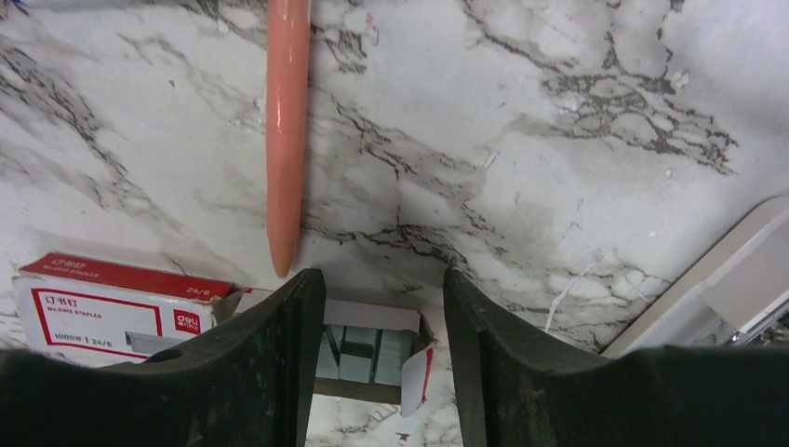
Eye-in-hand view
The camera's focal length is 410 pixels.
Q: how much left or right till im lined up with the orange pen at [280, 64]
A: 3 cm to the left
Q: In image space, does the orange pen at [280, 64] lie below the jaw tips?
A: nope
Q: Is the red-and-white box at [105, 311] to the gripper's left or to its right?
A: left
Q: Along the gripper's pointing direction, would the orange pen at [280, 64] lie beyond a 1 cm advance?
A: yep
